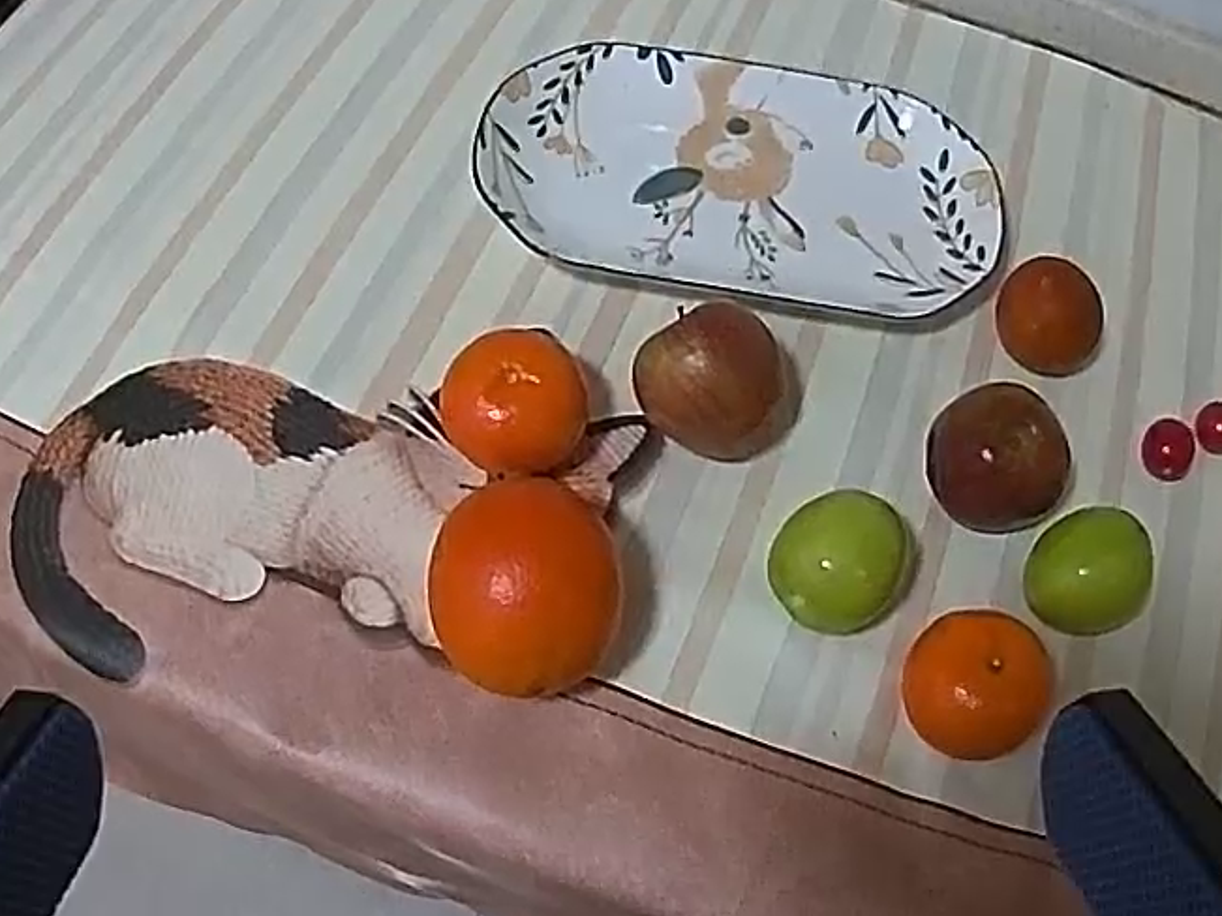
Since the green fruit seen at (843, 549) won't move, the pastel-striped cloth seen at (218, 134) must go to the right in the image to meet it.
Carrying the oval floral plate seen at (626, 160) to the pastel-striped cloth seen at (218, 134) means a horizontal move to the left in the frame.
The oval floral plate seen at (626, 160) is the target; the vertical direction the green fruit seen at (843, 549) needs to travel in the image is up.
